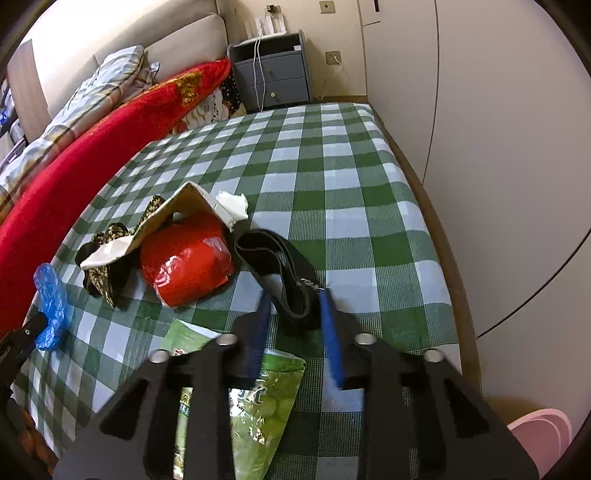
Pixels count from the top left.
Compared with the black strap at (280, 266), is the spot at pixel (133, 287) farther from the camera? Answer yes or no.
Yes

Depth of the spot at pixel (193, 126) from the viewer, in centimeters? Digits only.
59.4

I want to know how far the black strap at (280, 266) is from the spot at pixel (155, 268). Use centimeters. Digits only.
9.1

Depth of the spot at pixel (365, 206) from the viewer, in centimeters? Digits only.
17.6

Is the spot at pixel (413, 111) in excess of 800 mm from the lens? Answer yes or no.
No

